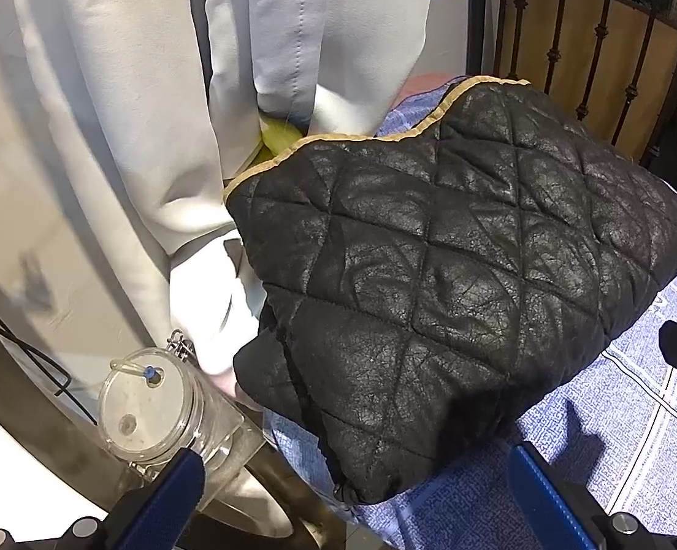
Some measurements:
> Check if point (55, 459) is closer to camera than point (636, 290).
yes
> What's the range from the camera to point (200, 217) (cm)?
~34.3 centimetres
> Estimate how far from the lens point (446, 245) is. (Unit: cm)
~23.8 centimetres
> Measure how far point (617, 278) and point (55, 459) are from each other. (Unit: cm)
~38.6 centimetres
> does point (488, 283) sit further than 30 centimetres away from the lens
no
